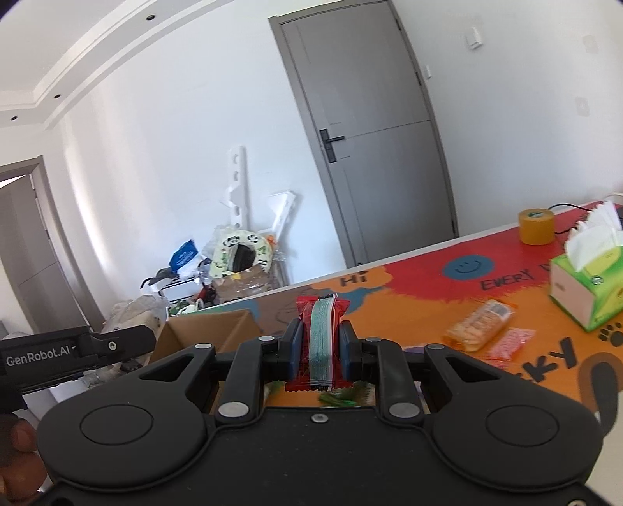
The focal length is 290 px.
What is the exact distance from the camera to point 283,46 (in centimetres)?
158.4

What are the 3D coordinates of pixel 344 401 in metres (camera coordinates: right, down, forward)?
(0.025, 0.144, 0.266)

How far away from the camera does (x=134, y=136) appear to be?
1802 millimetres

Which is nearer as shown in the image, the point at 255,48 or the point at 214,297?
the point at 255,48

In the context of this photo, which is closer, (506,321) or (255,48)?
(506,321)

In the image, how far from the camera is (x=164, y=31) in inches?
57.63

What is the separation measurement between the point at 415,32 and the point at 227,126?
1.41 meters

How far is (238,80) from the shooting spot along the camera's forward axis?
167.4cm

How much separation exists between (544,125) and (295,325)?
1.08m

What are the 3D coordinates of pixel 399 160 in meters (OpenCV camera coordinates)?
(0.534, -0.647, 1.840)

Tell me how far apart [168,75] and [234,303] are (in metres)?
2.01

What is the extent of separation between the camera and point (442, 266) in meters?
0.49

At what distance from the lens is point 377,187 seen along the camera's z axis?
1.91 metres

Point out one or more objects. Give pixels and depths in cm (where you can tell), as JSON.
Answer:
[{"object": "colourful table mat", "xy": [428, 280], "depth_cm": 47.0}, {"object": "pink packet", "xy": [510, 342], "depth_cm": 25.1}, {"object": "orange cracker packet", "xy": [481, 325], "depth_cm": 29.0}, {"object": "green tissue box", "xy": [588, 288]}]

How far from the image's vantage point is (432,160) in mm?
1824

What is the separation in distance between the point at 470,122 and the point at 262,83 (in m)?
1.33

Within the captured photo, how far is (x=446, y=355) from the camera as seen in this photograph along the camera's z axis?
0.08 meters

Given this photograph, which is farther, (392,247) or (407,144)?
(392,247)
